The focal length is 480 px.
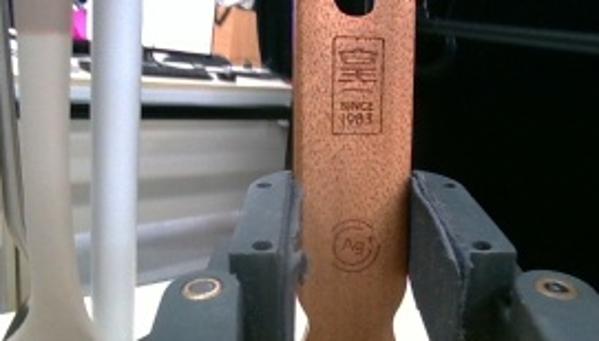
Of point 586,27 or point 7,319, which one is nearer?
point 7,319

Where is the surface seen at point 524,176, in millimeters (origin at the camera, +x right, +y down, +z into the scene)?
(581, 15, 1221)

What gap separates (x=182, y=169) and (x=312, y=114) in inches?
63.83

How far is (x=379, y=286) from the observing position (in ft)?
0.30

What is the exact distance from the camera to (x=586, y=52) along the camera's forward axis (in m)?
1.06

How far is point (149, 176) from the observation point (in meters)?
1.59

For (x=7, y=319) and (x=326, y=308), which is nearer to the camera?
(x=326, y=308)

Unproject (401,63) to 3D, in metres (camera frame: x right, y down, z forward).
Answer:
(0.020, -0.021, 0.095)

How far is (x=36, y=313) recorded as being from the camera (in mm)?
165

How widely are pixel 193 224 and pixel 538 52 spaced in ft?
4.11

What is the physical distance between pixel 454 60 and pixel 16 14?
1.37 metres

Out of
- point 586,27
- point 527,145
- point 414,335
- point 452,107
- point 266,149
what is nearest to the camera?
point 414,335

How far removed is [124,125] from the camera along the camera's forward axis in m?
0.19

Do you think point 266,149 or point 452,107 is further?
point 266,149

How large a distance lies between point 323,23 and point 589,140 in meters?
1.21

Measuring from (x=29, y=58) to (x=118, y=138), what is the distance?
0.05 meters

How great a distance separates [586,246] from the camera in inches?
43.79

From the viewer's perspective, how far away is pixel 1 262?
54.58 inches

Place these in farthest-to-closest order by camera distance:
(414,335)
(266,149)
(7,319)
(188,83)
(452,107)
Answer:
(266,149)
(188,83)
(452,107)
(414,335)
(7,319)

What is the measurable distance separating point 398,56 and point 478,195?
4.352 ft

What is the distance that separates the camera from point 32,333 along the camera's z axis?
0.544 ft

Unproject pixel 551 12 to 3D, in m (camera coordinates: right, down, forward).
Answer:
(0.608, -0.381, 1.147)

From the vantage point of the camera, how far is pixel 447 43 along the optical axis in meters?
1.39
